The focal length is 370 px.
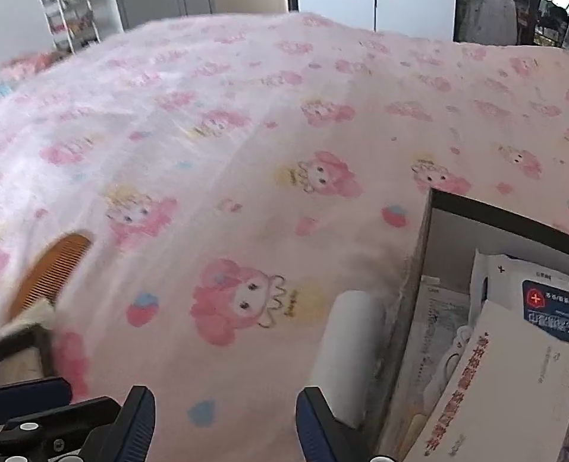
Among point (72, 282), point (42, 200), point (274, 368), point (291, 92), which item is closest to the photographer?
point (274, 368)

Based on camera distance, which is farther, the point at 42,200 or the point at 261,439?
the point at 42,200

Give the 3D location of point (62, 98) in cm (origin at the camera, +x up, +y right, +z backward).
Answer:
(32.3, -47.1, -67.4)

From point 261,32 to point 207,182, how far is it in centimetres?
66.4

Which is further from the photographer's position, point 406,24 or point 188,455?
point 406,24

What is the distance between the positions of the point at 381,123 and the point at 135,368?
469 mm

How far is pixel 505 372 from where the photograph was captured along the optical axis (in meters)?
0.18

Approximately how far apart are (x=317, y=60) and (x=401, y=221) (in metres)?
0.49

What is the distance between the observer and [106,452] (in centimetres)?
6.8

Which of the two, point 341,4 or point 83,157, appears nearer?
point 83,157

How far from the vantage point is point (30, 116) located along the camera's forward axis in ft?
2.06

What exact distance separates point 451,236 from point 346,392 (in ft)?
0.48

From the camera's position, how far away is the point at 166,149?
1.523ft

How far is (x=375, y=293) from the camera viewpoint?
0.30 metres

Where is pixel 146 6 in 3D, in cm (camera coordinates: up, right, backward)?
(179.6, -94.0, -230.1)

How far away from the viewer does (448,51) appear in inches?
35.19

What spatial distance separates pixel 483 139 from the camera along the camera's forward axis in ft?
1.72

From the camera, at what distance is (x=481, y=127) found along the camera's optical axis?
558 mm

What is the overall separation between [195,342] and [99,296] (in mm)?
103

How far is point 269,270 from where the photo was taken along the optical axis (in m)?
0.31

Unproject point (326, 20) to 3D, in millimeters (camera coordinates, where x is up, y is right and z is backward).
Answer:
(610, 143, -927)

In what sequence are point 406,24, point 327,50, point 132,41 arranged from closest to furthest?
point 327,50, point 132,41, point 406,24

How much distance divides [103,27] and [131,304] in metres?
2.80
